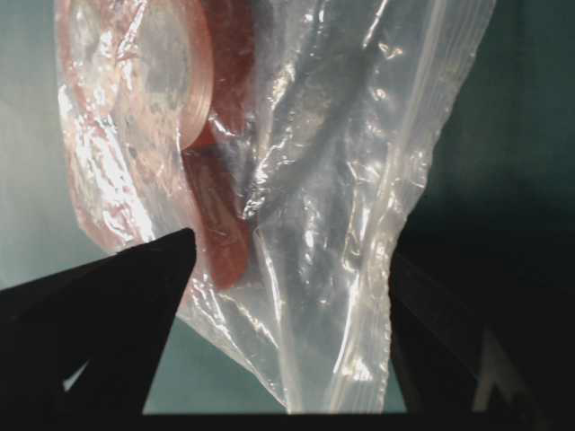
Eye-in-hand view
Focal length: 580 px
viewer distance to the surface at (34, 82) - 13 inches.
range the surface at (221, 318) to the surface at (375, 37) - 4 inches.
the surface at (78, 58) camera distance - 9 inches.
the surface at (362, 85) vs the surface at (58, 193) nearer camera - The surface at (362, 85).
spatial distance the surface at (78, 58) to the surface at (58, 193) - 5 inches.
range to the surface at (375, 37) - 6 inches.
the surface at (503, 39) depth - 4 inches.
